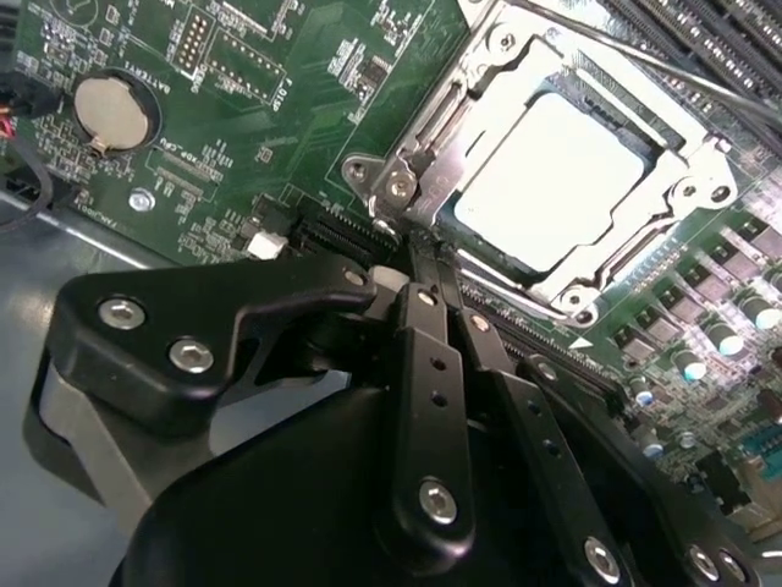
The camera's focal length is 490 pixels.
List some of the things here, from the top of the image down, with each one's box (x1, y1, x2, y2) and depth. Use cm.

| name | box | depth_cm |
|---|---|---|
| black memory slot | [601, 0, 782, 158] | 12.0 |
| green motherboard | [16, 0, 782, 483] | 13.6 |
| black memory slot | [683, 0, 782, 97] | 12.3 |
| silver screw | [387, 171, 418, 198] | 14.1 |
| silver screw | [128, 188, 156, 213] | 15.2 |
| silver cylindrical capacitor | [739, 296, 782, 330] | 15.8 |
| silver screw | [99, 298, 147, 330] | 7.1 |
| silver screw | [470, 314, 490, 333] | 12.6 |
| silver cylindrical capacitor | [704, 323, 744, 357] | 16.4 |
| silver screw | [169, 339, 214, 374] | 7.0 |
| silver cylindrical capacitor | [672, 350, 707, 382] | 17.1 |
| silver cylindrical capacitor | [629, 375, 654, 407] | 18.0 |
| silver screw | [419, 481, 458, 526] | 6.3 |
| silver screw | [584, 537, 621, 585] | 6.4 |
| silver screw | [688, 545, 720, 582] | 7.6 |
| silver screw | [720, 550, 748, 582] | 8.0 |

